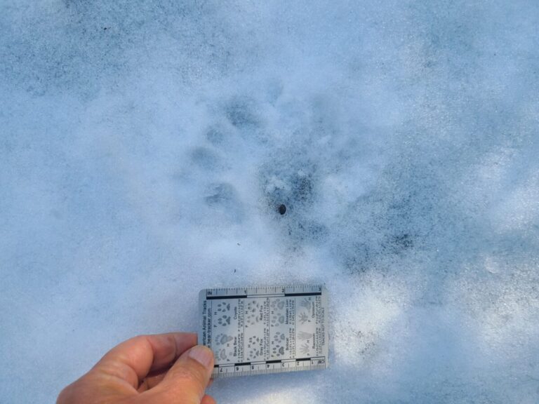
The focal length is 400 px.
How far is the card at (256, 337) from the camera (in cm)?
25.9
